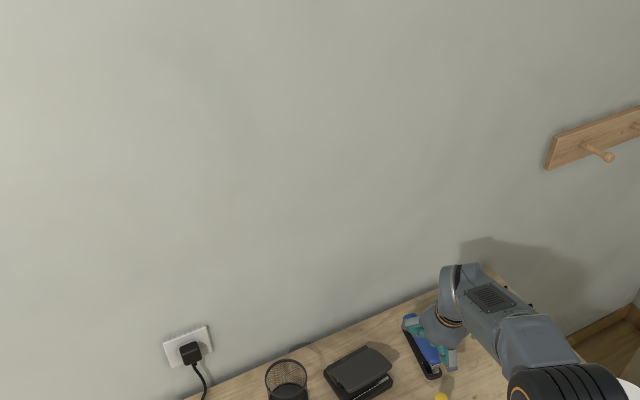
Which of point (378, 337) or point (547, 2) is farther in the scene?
point (378, 337)

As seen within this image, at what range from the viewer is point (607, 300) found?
194.9 centimetres

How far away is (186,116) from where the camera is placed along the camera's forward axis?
0.719 m

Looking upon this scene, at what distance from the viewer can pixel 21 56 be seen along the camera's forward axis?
58.3 cm

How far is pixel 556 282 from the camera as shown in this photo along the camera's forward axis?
1634 millimetres

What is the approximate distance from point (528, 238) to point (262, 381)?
2.559ft

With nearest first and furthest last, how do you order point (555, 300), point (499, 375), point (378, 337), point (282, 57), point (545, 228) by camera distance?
point (282, 57), point (499, 375), point (378, 337), point (545, 228), point (555, 300)

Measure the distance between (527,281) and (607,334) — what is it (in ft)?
2.707

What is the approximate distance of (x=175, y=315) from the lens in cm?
94.0

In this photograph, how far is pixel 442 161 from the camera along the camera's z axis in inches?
40.50

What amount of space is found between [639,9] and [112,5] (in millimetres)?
983

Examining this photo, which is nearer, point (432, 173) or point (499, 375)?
point (432, 173)

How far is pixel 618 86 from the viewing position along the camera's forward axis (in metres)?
1.154

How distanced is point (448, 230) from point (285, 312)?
1.348 ft

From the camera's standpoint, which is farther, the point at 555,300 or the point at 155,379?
the point at 555,300

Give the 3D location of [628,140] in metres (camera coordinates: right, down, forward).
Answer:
(0.778, -0.150, 1.315)

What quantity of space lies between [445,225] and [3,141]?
2.828 ft

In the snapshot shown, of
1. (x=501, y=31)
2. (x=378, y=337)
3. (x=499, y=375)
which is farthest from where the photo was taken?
(x=378, y=337)

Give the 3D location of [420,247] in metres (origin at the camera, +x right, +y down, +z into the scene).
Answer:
(0.226, 0.107, 1.171)

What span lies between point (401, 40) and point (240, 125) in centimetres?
28.3

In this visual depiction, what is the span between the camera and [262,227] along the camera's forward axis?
0.910 meters

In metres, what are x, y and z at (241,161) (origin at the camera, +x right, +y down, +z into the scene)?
(-0.121, -0.060, 0.806)

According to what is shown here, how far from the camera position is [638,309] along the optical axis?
81.20 inches
